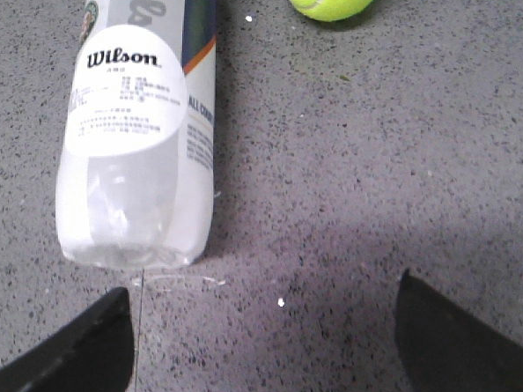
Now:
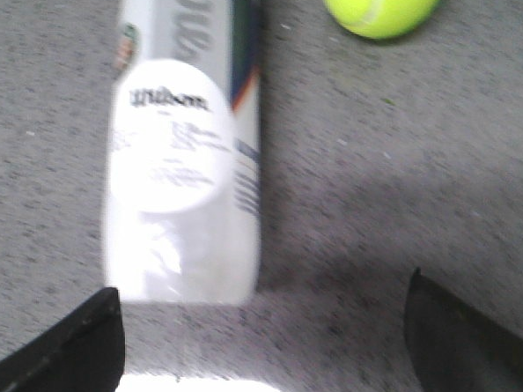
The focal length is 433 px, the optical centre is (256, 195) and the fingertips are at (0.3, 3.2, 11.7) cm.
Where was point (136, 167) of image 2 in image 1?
[90, 121]
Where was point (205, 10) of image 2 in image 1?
out of view
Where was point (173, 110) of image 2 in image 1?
[126, 67]
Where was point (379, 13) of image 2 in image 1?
out of view
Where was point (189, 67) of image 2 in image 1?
[143, 30]
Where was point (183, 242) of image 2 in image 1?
[130, 185]
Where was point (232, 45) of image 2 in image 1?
[186, 14]
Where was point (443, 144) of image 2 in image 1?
[396, 111]
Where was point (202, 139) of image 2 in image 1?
[151, 91]
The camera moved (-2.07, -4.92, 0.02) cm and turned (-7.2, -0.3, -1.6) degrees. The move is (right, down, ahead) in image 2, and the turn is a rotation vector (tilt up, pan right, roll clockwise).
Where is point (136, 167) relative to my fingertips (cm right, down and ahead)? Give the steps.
Same point in image 1: (90, 121)
Lens distortion: small
Without the rotation = (90, 121) rotated by (7.2, 0.3, 1.6) degrees = (90, 59)
Parallax in y = 59 - 167 = -108 px
Pixels from centre = 59 - 195 = -136 px
Depth = (focal length * move down - pixels from centre * move ahead) / parallax = (433 * (-4.92) - (-136) * 0.02) / (-108) = (-2130.36 - (-2.72)) / (-108) = -2127.64 / (-108) = 19.7 cm
Right of the camera = (x - centre x) * depth / focal length = (136 - 256) * 19.7 / 433 = -5.5 cm
Down from the camera = (y - centre y) * depth / focal length = (167 - 195) * 19.7 / 433 = -1.3 cm
Offset = (right, down, depth) - fingertips = (-5.5, -1.3, 19.7) - (0.3, 3.2, 11.7) = (-5.8, -4.5, 8.0) cm
Between the fingers? no
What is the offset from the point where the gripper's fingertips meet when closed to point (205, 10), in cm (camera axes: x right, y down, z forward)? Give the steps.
Same point in image 1: out of view, so can't triangulate
Depth by eye ~ 20.6 cm
Right of the camera = (x - centre x) * depth / focal length = (205 - 256) * 20.6 / 433 = -2.4 cm
Down from the camera = (y - centre y) * depth / focal length = (10 - 195) * 20.6 / 433 = -8.8 cm
Offset = (right, down, depth) - fingertips = (-2.4, -8.8, 20.6) - (0.3, 3.2, 11.7) = (-2.7, -12.0, 8.9) cm
Between the fingers? no
